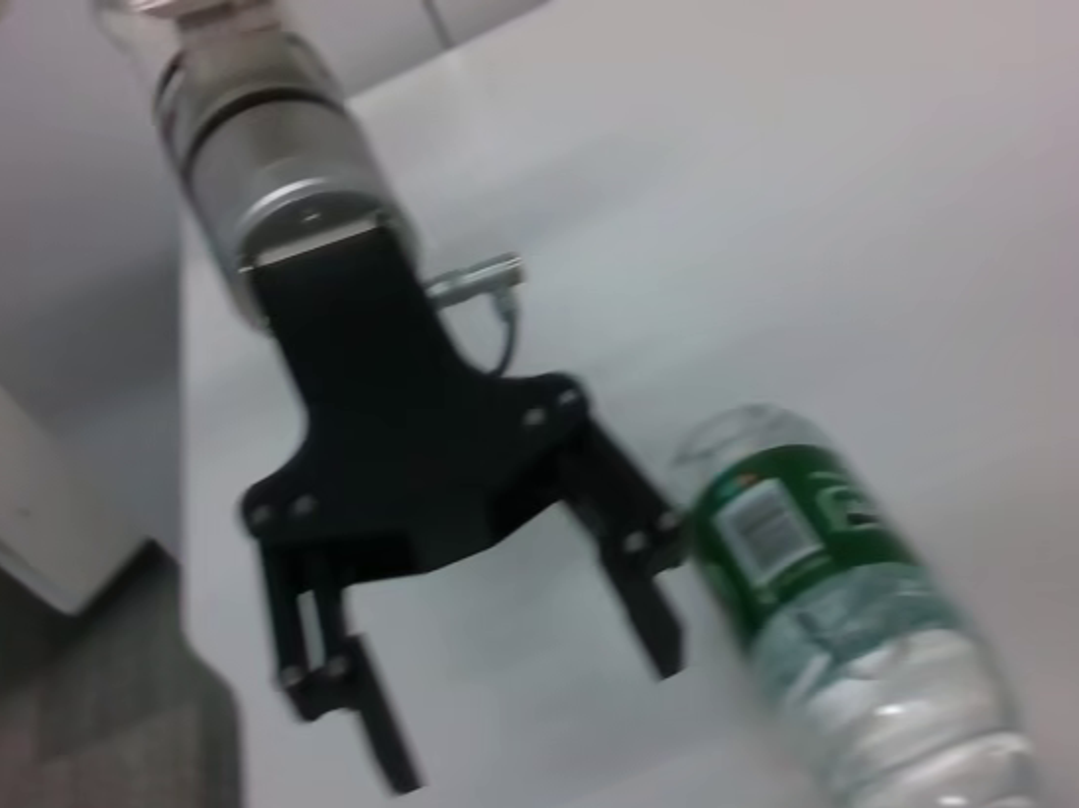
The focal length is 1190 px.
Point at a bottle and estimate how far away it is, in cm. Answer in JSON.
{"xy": [883, 683], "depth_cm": 30.4}
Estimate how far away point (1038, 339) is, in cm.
43.4
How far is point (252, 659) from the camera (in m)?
0.470
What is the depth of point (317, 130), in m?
0.330
